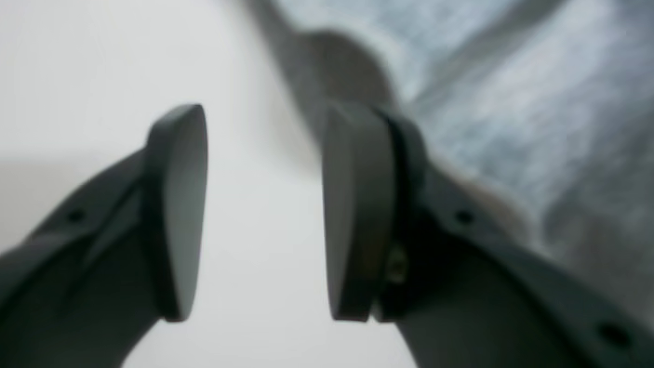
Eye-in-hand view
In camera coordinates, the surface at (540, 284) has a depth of 0.07 m.
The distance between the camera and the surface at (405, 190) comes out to 0.09 m.
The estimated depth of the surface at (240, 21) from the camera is 0.21 m.
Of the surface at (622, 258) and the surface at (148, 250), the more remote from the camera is the surface at (622, 258).
